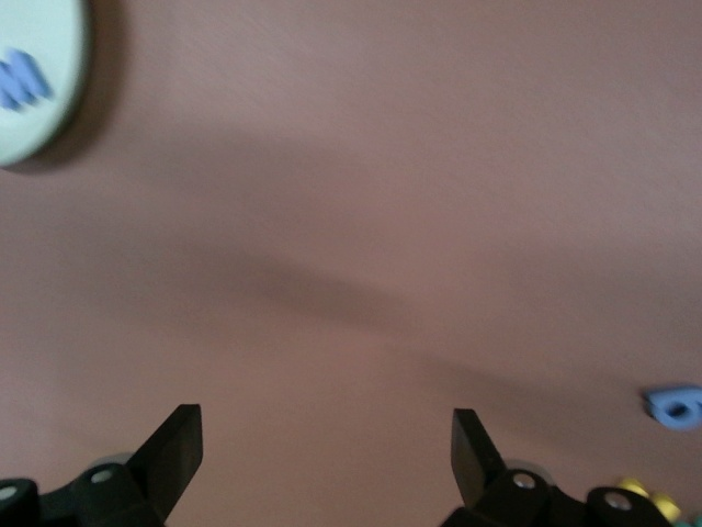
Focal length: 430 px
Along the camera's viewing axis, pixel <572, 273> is 25.0 cm out.
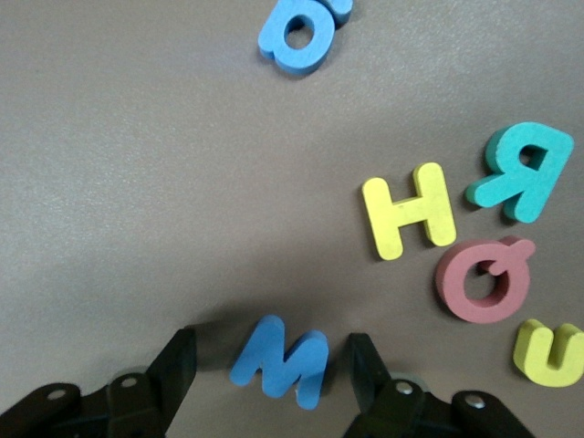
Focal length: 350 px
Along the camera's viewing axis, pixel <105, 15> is 13.2 cm out.
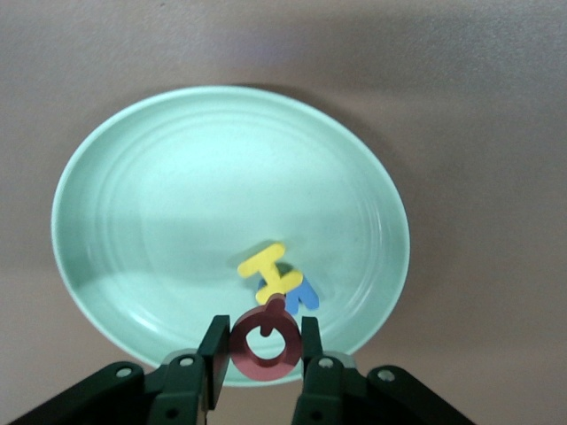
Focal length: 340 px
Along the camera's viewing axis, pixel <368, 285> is 21.8 cm out.
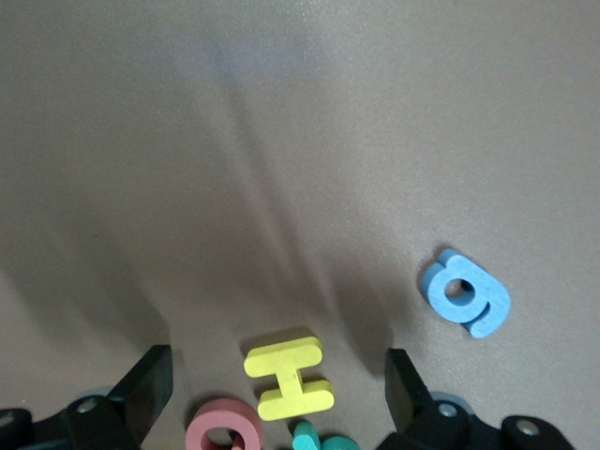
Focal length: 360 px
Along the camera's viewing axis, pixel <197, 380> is 15.5 cm out.
